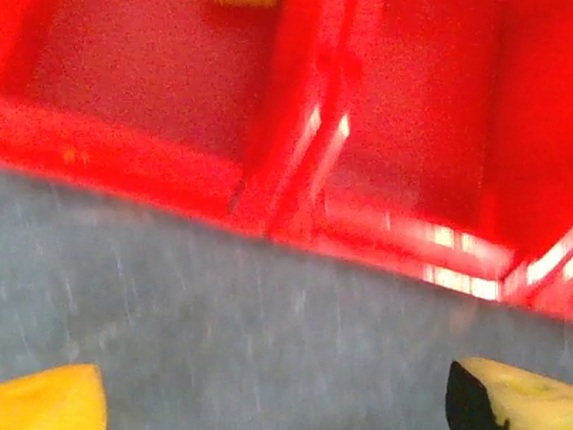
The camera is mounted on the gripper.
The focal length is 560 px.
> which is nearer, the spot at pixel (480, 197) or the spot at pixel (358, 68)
the spot at pixel (358, 68)
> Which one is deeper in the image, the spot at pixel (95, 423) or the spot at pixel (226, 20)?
the spot at pixel (226, 20)
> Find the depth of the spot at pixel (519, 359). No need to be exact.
11 in
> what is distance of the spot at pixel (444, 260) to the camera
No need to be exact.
9 in
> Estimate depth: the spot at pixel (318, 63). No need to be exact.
7 in
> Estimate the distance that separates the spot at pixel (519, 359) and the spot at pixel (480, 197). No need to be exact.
3 in
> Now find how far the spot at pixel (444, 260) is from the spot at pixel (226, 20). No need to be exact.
6 in
